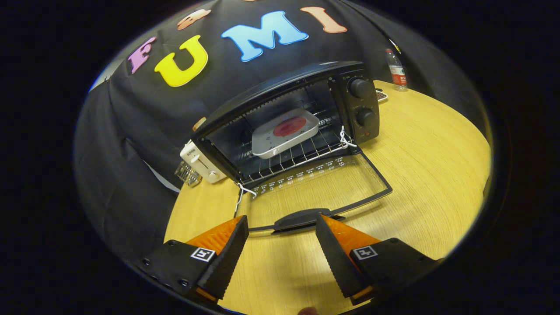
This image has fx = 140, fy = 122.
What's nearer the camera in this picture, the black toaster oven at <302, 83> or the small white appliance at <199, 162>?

the black toaster oven

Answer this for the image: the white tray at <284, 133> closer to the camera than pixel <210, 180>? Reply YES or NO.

YES

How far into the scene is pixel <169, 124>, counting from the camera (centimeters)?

around 56.9 centimeters

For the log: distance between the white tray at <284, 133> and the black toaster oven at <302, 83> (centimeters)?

around 12.9 centimeters

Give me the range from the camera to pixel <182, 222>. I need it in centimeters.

around 36.7 centimeters

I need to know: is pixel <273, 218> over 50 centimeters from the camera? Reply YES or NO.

NO

